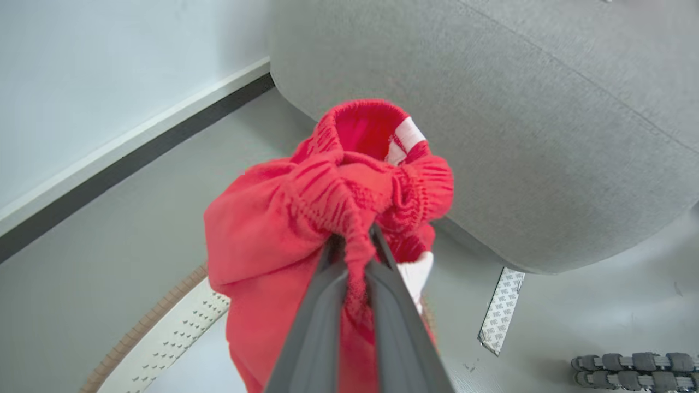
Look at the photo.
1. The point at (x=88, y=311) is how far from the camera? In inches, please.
14.0in
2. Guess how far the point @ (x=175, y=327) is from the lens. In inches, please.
10.4in
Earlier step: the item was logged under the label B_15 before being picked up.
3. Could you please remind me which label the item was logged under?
The item was logged under the label B_15.
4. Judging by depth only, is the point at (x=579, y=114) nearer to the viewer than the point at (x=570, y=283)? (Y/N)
Y
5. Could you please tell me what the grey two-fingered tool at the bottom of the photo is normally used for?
It is normally used for grasping and holding objects.
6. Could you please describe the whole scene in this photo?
A gripper with dark grey fingers is holding a bunched-up piece of red fabric with an elastic-looking gathered edge and some white parts. Below it is a grey floor with a white perforated object with a tan rim, and a rounded light grey upholstered piece stands to the upper right. A pale wall with a dark strip along its base is on the left, and part of a dark segmented object shows at the lower right.
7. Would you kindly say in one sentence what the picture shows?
The picture shows a gripper holding up a crumpled red cloth item above a grey floor, next to a light grey upholstered piece of furniture.
